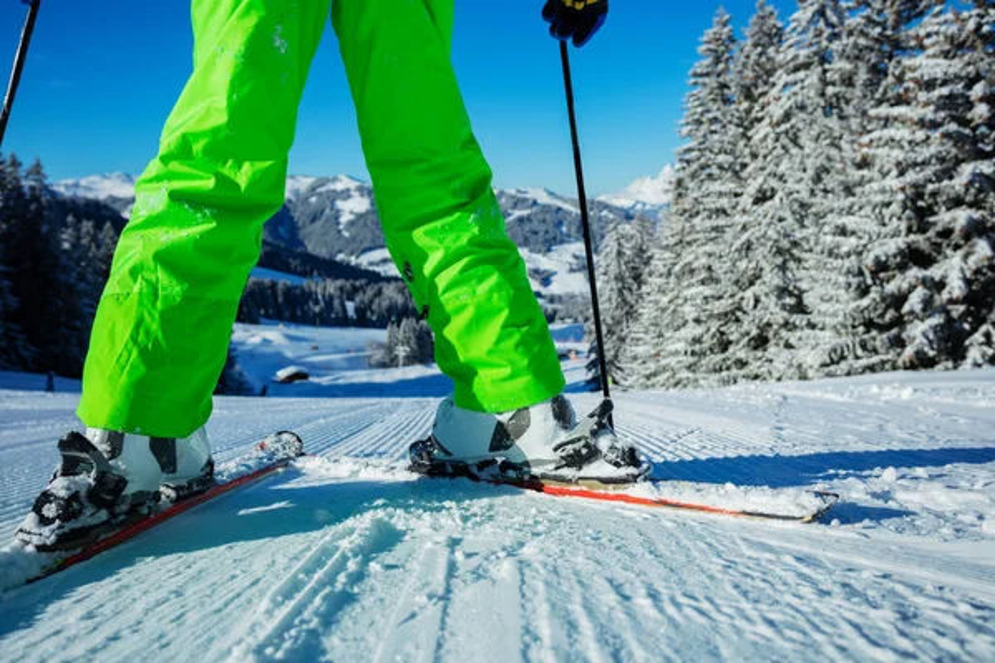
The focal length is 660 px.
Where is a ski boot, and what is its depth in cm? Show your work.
Position in the image: (528, 446)
Edges: (412, 445), (635, 451)
Size in pixels = sqrt((635 - 412)^2 + (451 - 445)^2) = 223 px
Real size: about 36.4 cm
Distance = focal length * real size / size in pixels = 660 * 36.4 / 223 = 107.7 cm
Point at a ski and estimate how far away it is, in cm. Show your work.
Position in the image: (659, 493)
Edges: (413, 469), (831, 506)
Size in pixels = sqrt((831 - 413)^2 + (506 - 469)^2) = 420 px
Real size: about 59.8 cm
Distance = focal length * real size / size in pixels = 660 * 59.8 / 420 = 94.0 cm
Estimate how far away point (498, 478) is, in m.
1.120
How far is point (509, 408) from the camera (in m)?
1.074
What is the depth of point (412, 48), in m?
1.076
